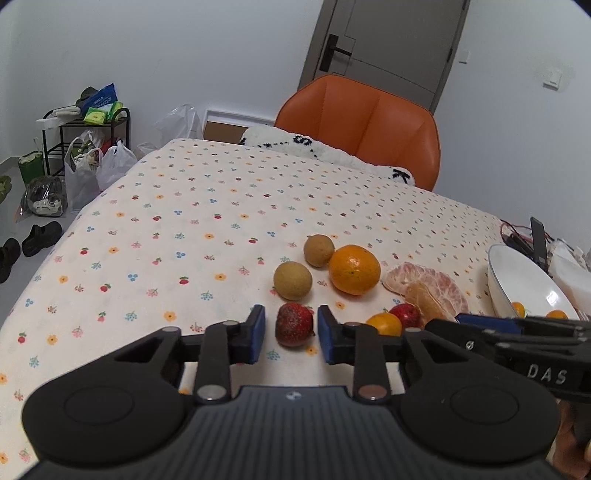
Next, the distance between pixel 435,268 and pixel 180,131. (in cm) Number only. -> 140.1
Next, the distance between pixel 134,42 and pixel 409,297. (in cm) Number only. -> 184.8
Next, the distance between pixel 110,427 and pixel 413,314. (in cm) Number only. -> 18.8
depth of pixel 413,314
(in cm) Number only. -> 18.0
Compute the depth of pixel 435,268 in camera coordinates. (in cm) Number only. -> 27.2
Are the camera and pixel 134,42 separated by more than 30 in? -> yes
